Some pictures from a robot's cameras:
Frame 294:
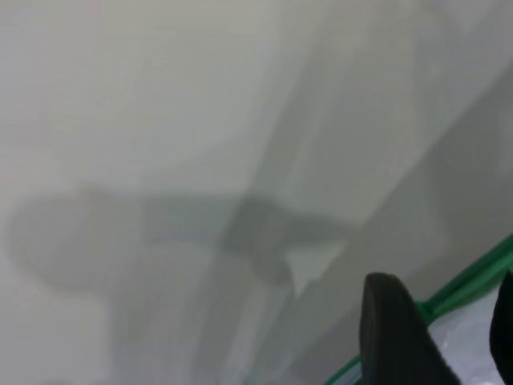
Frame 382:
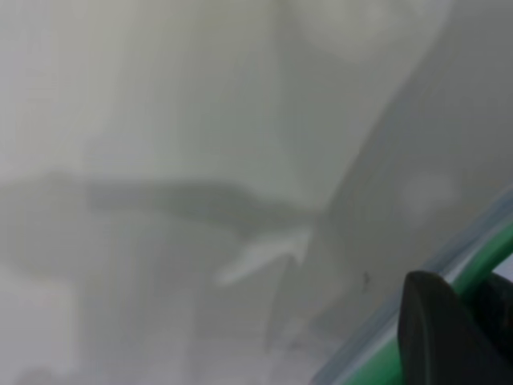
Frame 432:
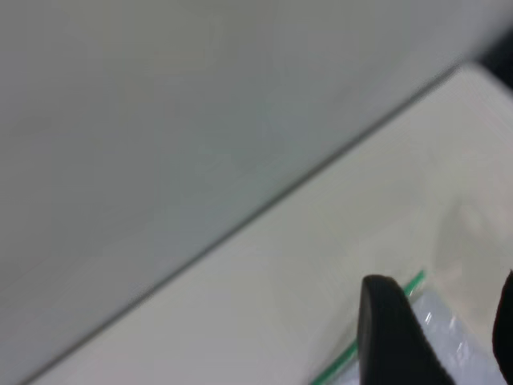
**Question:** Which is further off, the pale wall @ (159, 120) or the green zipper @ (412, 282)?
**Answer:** The green zipper, it's more distant.

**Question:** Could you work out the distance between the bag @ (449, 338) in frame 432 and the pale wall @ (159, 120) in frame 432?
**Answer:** My estimate is 467 mm.

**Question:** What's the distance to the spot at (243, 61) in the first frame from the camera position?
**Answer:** Roughly 177 mm.

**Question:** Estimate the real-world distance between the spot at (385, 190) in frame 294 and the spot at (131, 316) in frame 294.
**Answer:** I'd say 103 mm.

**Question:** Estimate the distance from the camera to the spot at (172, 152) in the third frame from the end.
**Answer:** It's about 170 mm away.

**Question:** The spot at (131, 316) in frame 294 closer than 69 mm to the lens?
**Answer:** no

